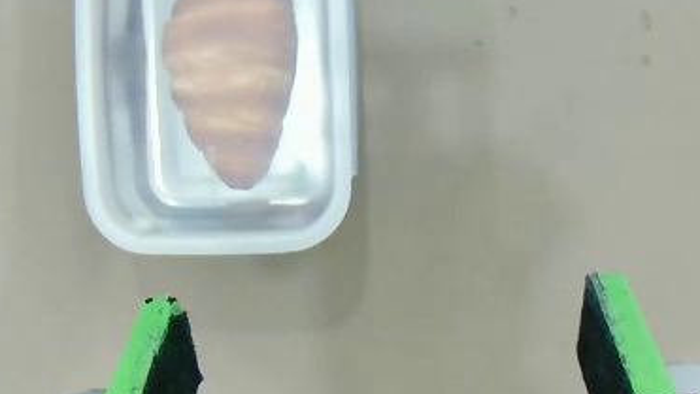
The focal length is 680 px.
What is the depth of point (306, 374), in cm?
38.2
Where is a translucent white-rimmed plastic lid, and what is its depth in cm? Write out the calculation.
Pixel: (157, 197)
Endpoints: (78, 60), (355, 50)
Size in pixels = sqrt((355 - 78)^2 + (60 - 50)^2) = 277 px
Actual size ≈ 15.1 cm
Depth = focal length * actual size / size in pixels = 680 * 15.1 / 277 = 37.1 cm
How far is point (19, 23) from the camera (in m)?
0.37
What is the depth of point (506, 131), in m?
0.37
